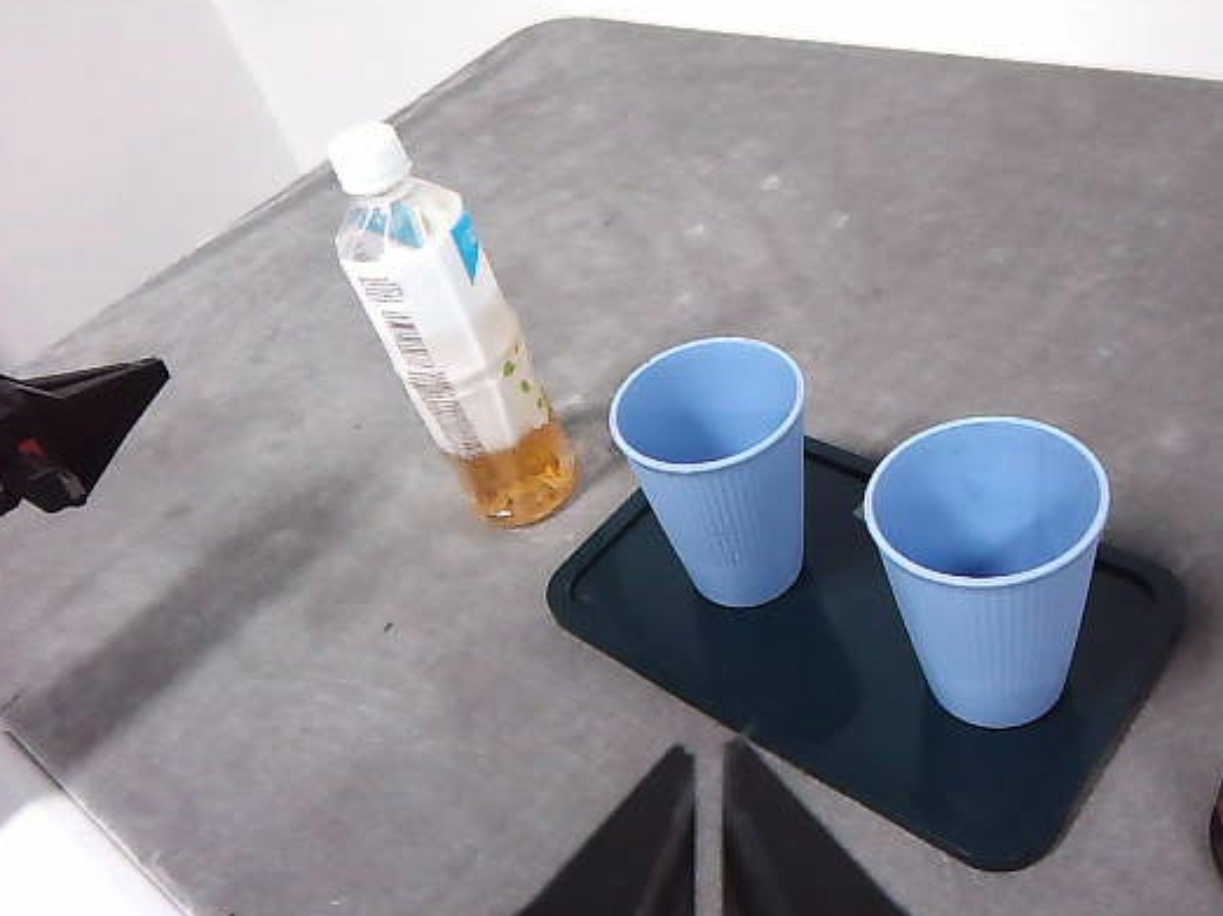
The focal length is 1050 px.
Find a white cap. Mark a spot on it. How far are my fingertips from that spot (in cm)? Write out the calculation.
Where the fingertips would meet: at (711, 779), depth ≈ 12.3 cm
White cap: at (369, 160), depth ≈ 45.2 cm
Ahead = object depth - fingertip depth = 45.2 - 12.3 = 32.9 cm
Right of the fingertips ≈ -14.3 cm
Down from the fingertips ≈ -18.5 cm
Distance = sqrt(ahead^2 + right^2 + down^2) = sqrt(32.9^2 + (-14.3)^2 + (-18.5)^2) = 40.4 cm
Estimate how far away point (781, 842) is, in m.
0.096
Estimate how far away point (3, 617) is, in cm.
61.6
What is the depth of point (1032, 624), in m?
0.371
